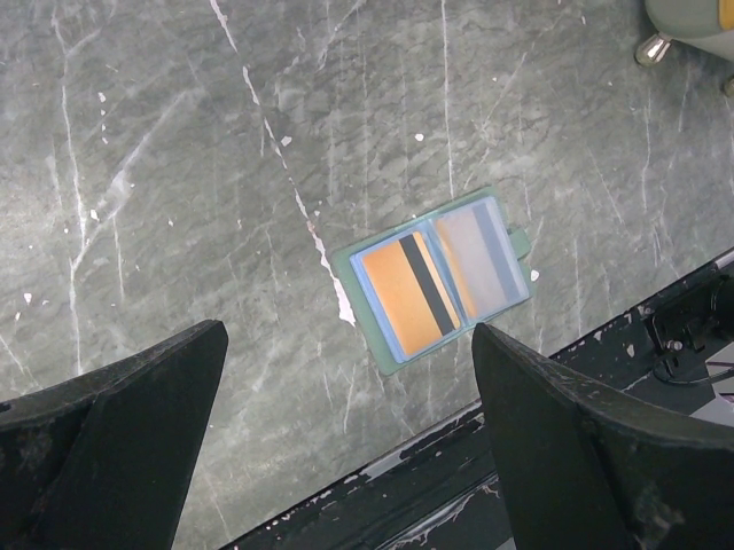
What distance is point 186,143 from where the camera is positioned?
0.32 meters

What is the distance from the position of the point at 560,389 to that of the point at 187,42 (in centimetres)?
35.1

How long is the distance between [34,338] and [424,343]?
0.890 ft

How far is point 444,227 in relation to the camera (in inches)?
14.51

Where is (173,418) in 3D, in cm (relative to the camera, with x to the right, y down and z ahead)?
(-4.9, 3.6, 11.3)

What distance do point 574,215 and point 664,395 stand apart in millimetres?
198

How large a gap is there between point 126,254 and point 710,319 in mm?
532

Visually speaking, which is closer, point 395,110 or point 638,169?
point 395,110

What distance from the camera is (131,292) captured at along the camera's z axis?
307 millimetres

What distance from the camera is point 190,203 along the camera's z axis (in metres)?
0.32

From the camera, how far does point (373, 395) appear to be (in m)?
0.35

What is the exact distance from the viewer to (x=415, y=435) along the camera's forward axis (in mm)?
362

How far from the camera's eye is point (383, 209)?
0.36 m

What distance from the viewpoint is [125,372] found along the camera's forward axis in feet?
0.32

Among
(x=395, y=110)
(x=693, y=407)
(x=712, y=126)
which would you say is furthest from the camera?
(x=712, y=126)

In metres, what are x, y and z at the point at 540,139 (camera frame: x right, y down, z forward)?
(0.163, -0.129, 0.416)

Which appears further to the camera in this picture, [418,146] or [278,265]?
[418,146]

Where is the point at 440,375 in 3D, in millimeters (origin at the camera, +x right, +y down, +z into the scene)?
(62, 80, 371)

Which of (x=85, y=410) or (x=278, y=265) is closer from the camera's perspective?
(x=85, y=410)

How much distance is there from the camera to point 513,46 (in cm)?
41.3

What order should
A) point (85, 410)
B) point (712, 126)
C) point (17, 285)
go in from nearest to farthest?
point (85, 410) < point (17, 285) < point (712, 126)

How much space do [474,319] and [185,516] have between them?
0.26 meters

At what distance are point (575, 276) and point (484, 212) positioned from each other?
4.65 inches
